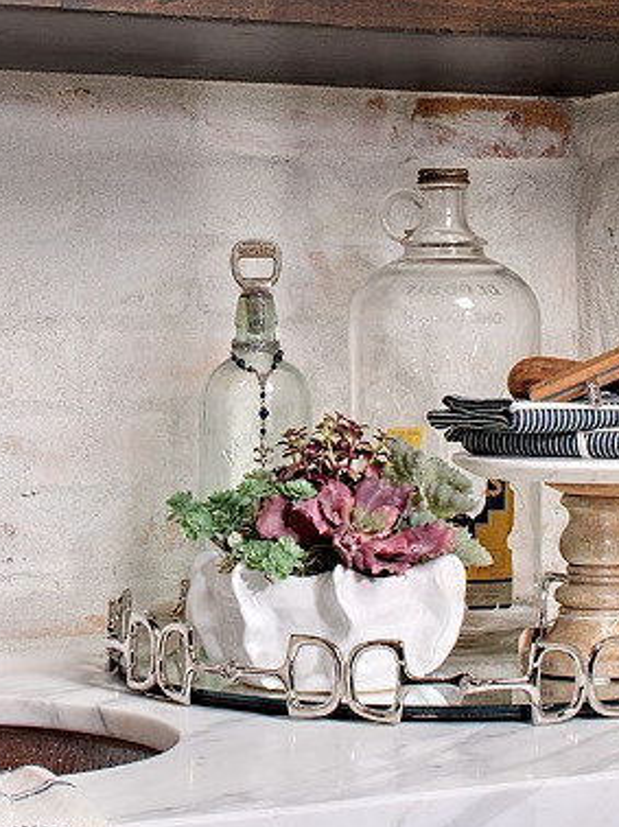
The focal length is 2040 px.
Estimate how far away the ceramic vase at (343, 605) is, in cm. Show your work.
Endpoints: (185, 610), (464, 615)
Real span: about 21.8 cm
Span in pixels = sqrt((464 - 185)^2 + (615 - 610)^2) = 279 px
Depth = focal length * real span / span in pixels = 2040 * 21.8 / 279 = 159.4 cm
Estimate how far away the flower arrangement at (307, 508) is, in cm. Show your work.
Endpoints: (169, 500), (483, 494)
Real span: about 24.8 cm
Span in pixels = sqrt((483 - 169)^2 + (500 - 494)^2) = 314 px
Depth = focal length * real span / span in pixels = 2040 * 24.8 / 314 = 161.1 cm
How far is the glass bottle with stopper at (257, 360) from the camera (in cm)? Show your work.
Endpoints: (236, 242), (236, 484)
Real span: about 22.1 cm
Span in pixels = 484 - 242 = 242 px
Depth = focal length * real span / span in pixels = 2040 * 22.1 / 242 = 186.3 cm
